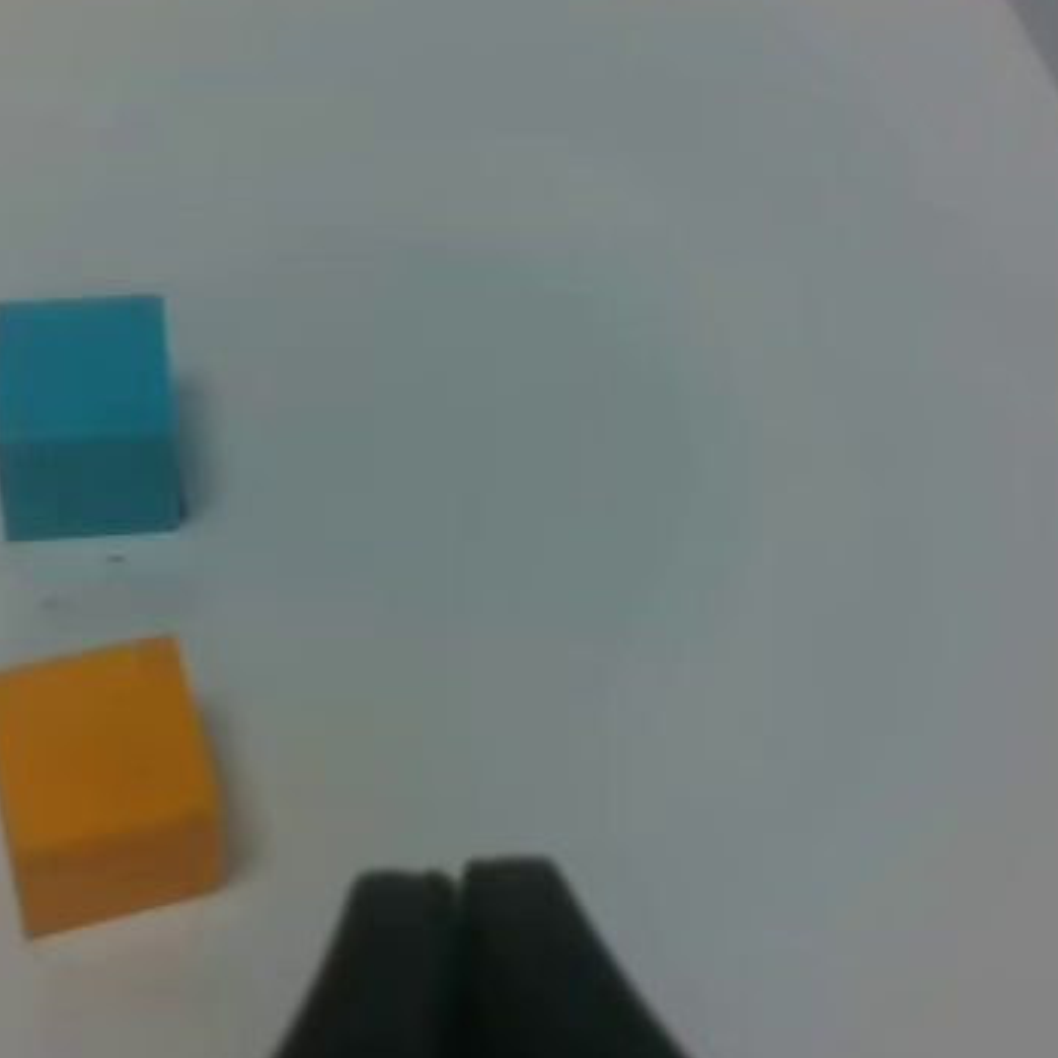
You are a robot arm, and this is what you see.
Question: open gripper how much for the small plain orange cube located at (107, 788)? A rough figure will do.
Answer: 4cm

Question: Give the depth of the small plain orange cube located at (107, 788) relative to the camera. A rough figure will do.
Answer: 35cm

